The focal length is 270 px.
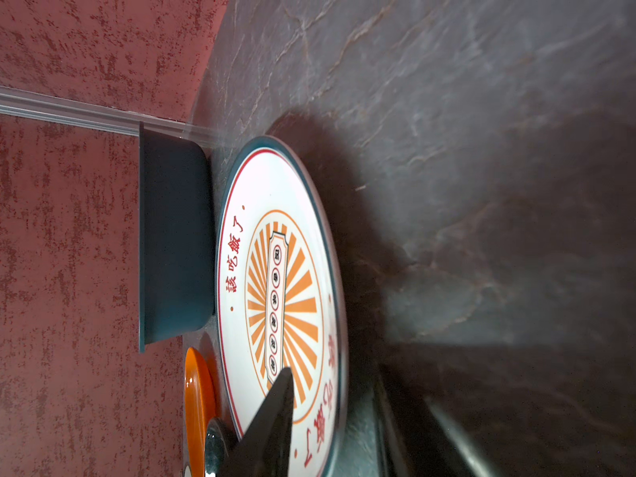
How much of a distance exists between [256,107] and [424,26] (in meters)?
0.15

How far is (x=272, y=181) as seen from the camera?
15.5 centimetres

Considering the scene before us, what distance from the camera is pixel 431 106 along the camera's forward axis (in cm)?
7.9

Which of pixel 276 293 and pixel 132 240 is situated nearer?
pixel 276 293

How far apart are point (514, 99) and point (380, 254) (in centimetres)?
5.7

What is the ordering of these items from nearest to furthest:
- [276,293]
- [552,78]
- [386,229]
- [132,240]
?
[552,78] < [386,229] < [276,293] < [132,240]

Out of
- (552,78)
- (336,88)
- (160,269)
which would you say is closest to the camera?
(552,78)

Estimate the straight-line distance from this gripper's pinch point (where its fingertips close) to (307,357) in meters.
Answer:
0.04

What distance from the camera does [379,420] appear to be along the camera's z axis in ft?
0.23

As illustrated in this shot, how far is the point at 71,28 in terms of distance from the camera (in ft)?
1.15

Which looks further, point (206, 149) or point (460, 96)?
point (206, 149)

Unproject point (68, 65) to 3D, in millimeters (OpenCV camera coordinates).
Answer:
(-383, -251, 426)

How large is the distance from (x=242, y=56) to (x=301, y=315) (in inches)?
8.51

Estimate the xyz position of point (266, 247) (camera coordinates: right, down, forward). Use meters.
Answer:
(-0.033, 0.005, 0.177)

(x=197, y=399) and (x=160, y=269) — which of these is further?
(x=197, y=399)

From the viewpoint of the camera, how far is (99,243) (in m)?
0.57

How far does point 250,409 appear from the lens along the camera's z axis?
19.0cm

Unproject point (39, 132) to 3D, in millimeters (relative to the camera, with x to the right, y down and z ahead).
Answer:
(-524, -188, 527)

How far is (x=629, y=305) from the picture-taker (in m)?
0.05

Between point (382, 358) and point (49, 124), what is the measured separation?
0.73 meters

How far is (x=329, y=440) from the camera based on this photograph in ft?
0.32

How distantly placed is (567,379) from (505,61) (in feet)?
0.22

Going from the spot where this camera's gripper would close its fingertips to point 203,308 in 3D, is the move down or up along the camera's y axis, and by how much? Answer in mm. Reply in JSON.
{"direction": "down", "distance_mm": 23}

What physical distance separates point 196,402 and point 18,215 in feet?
1.55

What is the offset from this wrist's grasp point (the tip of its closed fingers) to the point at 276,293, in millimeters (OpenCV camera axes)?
(-28, -18, 67)

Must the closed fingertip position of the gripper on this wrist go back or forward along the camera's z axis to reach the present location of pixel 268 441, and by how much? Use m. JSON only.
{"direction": "back", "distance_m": 0.027}

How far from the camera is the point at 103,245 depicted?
57.0cm
